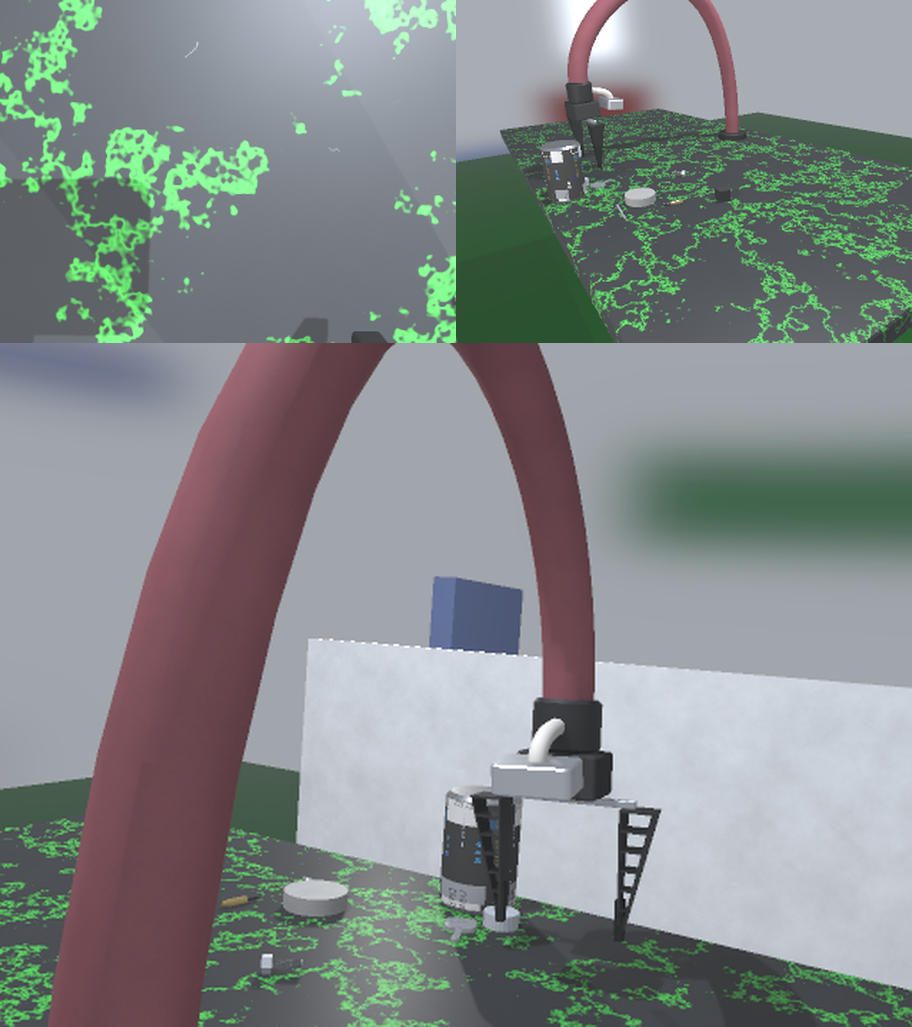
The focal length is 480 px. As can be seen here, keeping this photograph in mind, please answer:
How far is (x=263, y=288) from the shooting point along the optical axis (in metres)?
0.155

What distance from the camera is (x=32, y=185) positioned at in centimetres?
14.5

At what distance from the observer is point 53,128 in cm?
14.3

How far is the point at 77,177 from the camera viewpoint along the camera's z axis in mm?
146

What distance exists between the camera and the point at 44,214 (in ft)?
0.482

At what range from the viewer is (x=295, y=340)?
0.158 meters

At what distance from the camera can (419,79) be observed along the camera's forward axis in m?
0.148

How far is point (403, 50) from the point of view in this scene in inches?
5.76

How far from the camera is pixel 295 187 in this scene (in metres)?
0.150
